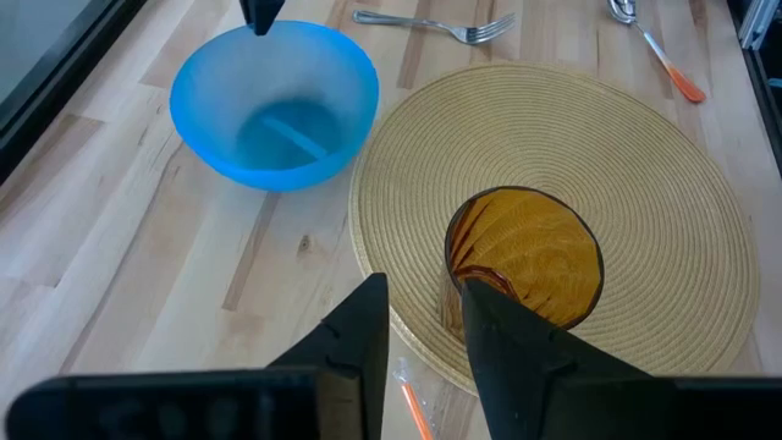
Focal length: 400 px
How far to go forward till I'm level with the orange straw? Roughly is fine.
around 161 millimeters

